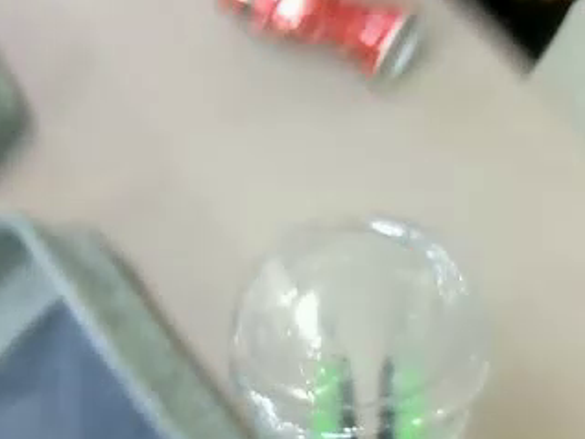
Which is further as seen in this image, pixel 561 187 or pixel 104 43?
pixel 104 43

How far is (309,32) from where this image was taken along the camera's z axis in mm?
389

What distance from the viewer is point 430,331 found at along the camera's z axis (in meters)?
0.109

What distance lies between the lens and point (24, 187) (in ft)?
1.458

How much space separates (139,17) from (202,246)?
0.173 meters

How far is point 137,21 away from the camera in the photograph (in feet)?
1.493

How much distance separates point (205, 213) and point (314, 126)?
8.5 centimetres

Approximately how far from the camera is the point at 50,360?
1.334 ft

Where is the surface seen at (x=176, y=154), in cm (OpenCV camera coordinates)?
(-7.4, -4.2, 42.7)

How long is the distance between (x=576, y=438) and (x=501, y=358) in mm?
65

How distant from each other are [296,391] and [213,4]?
1.266ft

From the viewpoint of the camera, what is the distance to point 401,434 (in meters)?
0.100

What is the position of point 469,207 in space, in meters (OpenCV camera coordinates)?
(0.103, -0.007, 0.384)

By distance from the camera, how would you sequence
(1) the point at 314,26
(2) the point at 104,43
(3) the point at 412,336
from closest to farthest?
(3) the point at 412,336
(1) the point at 314,26
(2) the point at 104,43

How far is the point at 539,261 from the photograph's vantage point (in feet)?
1.215

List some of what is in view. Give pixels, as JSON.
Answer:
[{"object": "cup", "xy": [366, 331]}]

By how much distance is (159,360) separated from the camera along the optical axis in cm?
36.0
